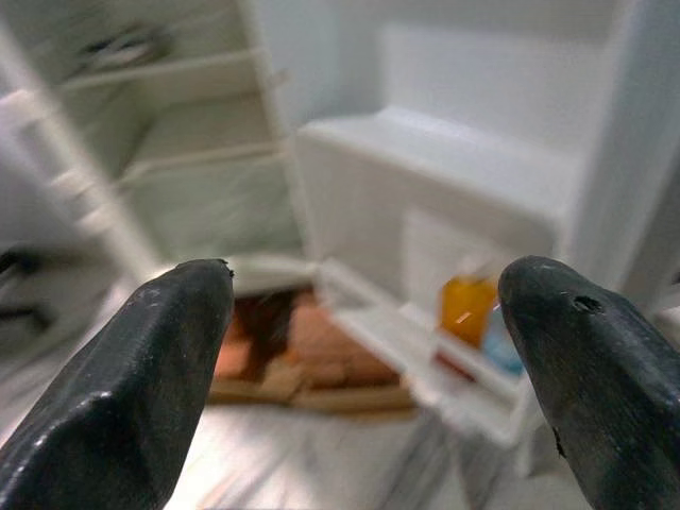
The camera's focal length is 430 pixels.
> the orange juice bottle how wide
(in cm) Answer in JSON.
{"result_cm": 6.0}
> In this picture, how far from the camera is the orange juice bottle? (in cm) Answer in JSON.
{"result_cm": 48.7}
